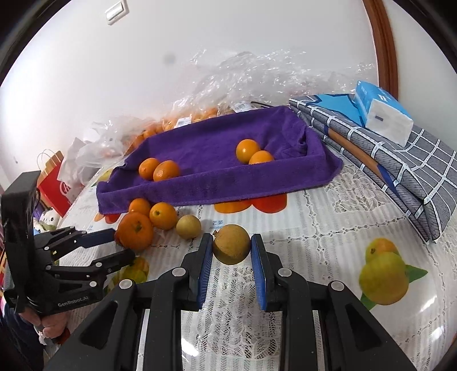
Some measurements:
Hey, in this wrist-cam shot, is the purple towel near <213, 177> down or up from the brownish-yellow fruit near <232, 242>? up
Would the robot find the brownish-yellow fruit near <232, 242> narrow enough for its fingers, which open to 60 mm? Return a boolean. True
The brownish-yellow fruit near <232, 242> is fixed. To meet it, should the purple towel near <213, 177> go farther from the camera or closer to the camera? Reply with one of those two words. closer
